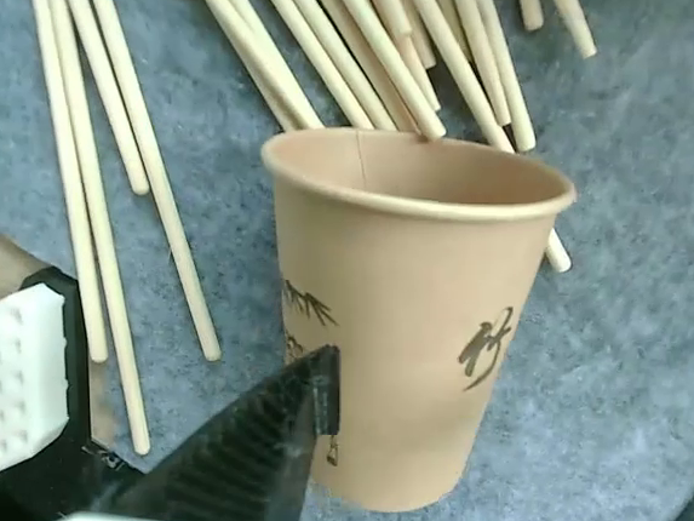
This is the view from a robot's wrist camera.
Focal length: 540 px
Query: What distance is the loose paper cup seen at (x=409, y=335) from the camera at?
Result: Close to 4.8 inches.
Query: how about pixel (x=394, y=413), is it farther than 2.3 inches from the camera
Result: Yes.
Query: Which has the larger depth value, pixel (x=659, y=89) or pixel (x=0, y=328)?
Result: Pixel (x=0, y=328), it's more distant.
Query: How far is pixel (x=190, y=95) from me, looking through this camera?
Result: Looks like 7.0 inches.
